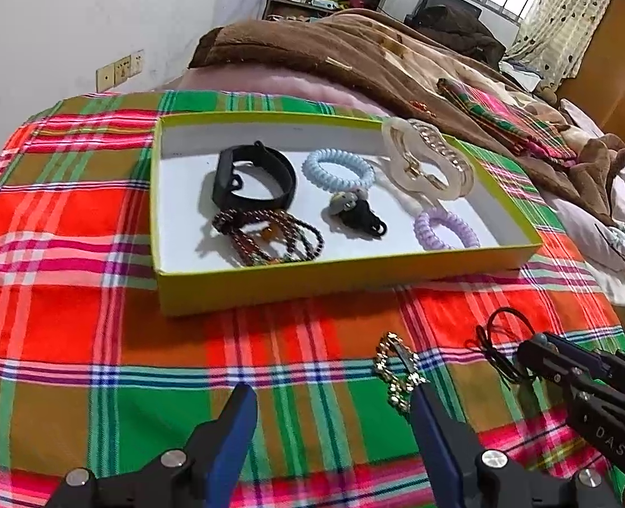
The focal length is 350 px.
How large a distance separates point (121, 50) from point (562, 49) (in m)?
2.725

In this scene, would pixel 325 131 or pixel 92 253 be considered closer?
pixel 92 253

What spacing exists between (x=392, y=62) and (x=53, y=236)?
2.285 feet

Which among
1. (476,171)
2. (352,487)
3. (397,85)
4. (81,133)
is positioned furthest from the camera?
(397,85)

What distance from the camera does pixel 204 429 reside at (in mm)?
85

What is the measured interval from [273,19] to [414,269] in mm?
2368

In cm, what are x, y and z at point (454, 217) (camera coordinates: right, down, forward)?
(11.2, -3.1, 25.8)

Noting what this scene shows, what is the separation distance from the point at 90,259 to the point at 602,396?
28.8 cm

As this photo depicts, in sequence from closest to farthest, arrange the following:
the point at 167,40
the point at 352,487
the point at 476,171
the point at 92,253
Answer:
the point at 352,487 < the point at 92,253 < the point at 476,171 < the point at 167,40

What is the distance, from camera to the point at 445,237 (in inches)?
9.80

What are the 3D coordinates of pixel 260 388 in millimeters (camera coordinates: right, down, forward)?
(-24, 60, 145)

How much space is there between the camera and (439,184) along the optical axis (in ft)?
0.880

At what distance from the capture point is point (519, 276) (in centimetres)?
25.3

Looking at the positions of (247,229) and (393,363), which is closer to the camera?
(393,363)

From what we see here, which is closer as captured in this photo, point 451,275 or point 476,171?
point 451,275

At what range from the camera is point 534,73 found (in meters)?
1.910

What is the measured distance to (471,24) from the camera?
1774 millimetres

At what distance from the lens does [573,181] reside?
69.0 centimetres

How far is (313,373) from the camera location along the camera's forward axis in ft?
0.510

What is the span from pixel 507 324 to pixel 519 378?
0.042 metres

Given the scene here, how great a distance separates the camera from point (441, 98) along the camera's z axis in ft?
2.198

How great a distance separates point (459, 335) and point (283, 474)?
0.428ft

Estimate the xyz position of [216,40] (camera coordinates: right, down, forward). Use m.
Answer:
(-0.150, -0.335, 0.446)
